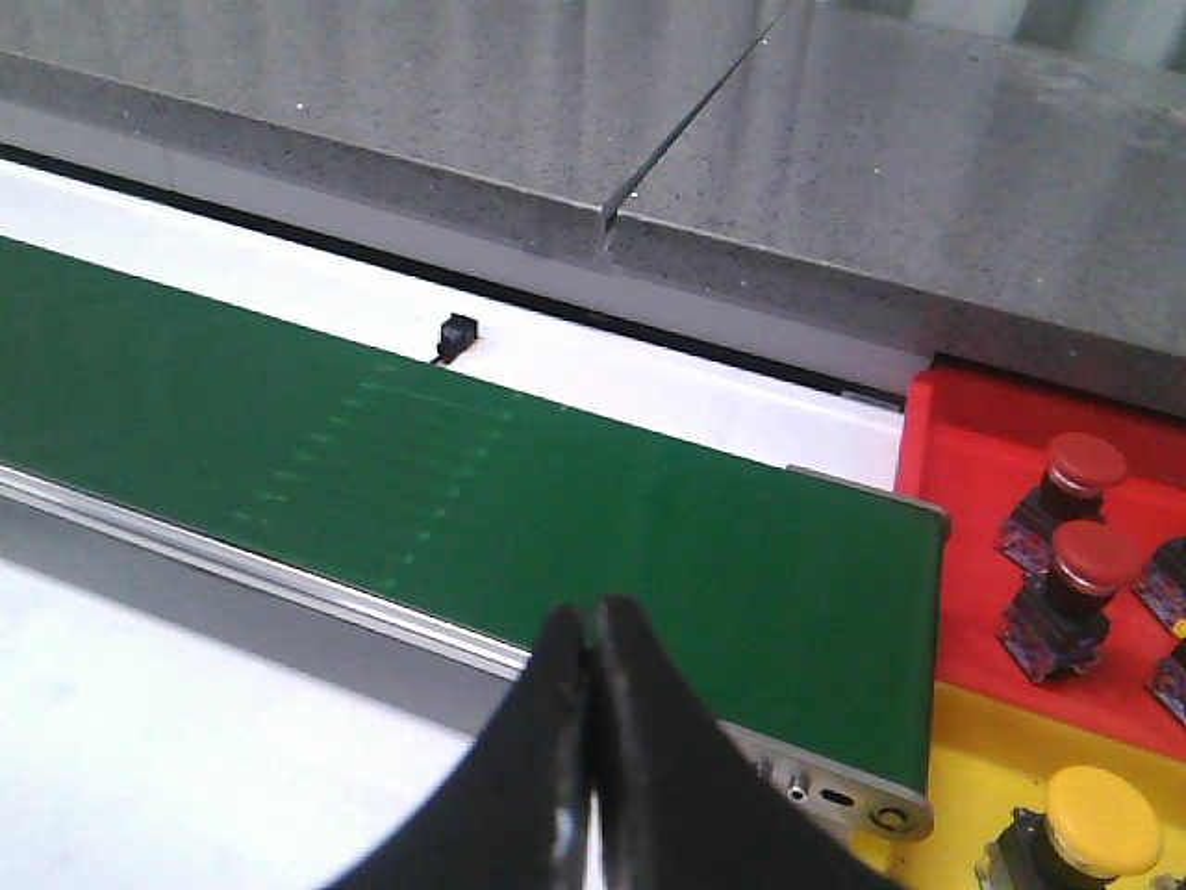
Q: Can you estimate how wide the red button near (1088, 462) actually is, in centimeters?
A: 3.6
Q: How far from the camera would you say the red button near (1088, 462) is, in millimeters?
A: 454
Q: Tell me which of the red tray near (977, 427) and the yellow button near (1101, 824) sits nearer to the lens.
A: yellow button
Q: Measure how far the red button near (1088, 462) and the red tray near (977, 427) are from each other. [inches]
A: 5.2
